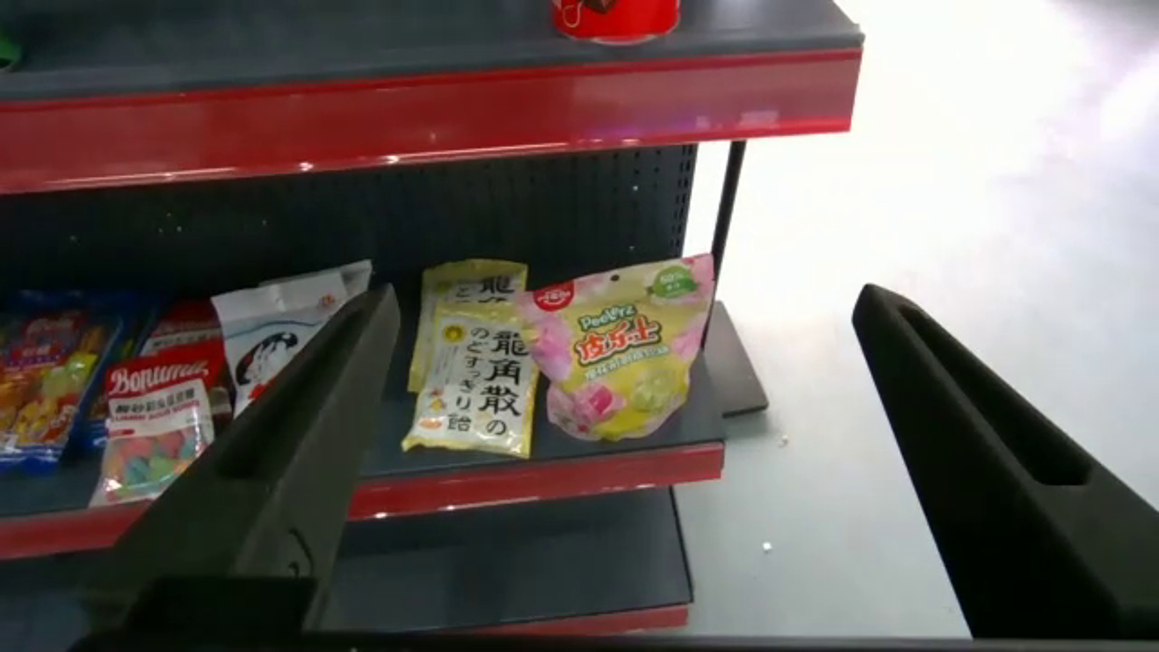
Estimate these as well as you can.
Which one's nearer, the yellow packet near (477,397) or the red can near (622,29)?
the red can
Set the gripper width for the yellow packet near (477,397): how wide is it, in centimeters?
11.7 cm
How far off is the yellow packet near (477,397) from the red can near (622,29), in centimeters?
43.6 cm
